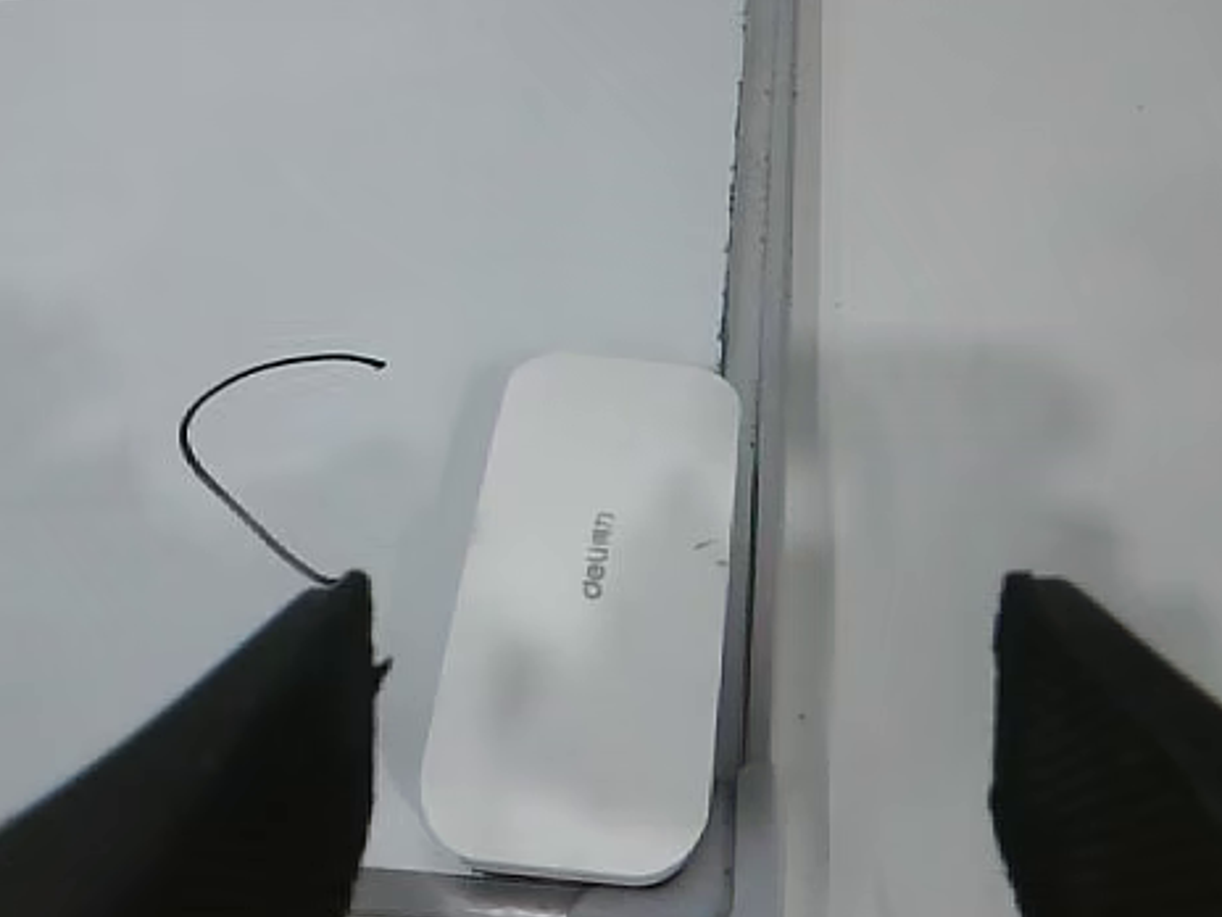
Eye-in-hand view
Prompt: Wider than 0.13 meters? I mean the white eraser. Return a boolean.
Response: False

Prompt: What's the depth of the white eraser in this frame, in meters? Roughly is fine. Leave out the unit.
Response: 0.29

